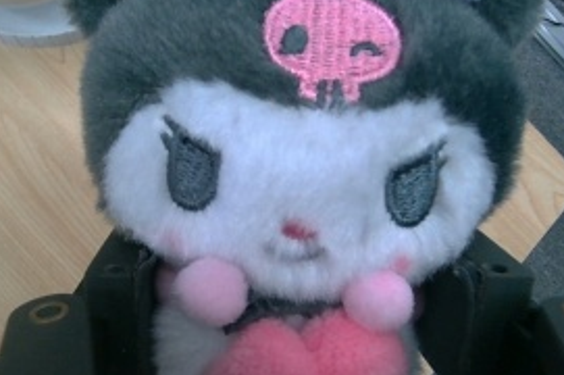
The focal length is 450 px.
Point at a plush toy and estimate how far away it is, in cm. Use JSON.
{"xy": [304, 98], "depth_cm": 6.6}
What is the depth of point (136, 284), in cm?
7.1
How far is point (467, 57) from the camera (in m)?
0.07
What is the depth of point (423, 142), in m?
0.07
